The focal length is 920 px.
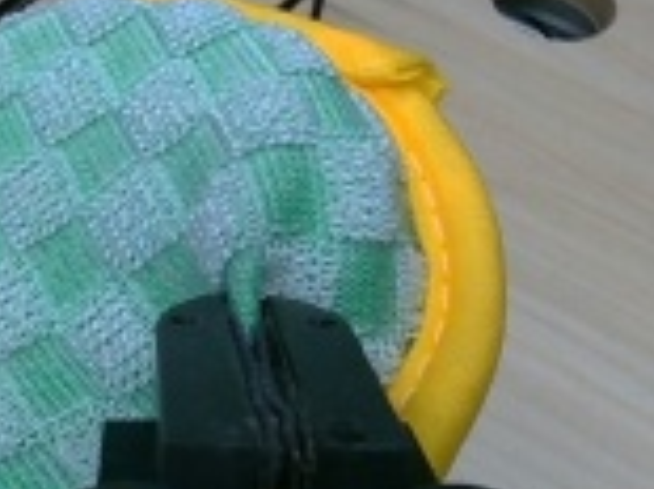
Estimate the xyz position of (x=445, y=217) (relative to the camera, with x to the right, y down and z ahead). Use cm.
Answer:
(1.7, -0.4, 14.7)

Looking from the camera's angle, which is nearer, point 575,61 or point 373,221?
point 373,221

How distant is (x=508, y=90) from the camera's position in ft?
1.21

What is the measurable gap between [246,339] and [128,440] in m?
0.02

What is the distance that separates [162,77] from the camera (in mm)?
131

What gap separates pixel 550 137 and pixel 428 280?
0.757ft

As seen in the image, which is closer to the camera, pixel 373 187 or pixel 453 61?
pixel 373 187

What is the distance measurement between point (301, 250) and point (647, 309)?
0.22 metres

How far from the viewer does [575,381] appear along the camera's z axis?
0.30 meters

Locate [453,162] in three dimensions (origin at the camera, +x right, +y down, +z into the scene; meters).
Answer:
(0.020, -0.013, 0.155)

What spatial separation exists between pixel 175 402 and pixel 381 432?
0.061 feet

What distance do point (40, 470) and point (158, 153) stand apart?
4.5 cm

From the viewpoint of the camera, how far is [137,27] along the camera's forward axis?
0.14 meters

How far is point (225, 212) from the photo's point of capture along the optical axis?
117mm

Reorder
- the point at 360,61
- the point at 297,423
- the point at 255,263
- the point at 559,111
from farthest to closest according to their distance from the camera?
the point at 559,111, the point at 360,61, the point at 255,263, the point at 297,423

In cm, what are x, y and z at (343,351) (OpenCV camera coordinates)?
(0.1, 1.1, 9.4)

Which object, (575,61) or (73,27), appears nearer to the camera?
(73,27)

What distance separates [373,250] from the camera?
0.12m

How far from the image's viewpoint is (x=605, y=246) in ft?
1.08

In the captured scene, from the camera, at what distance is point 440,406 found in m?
0.13

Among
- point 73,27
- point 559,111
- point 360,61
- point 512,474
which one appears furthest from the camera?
point 559,111

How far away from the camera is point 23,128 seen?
13.3 cm
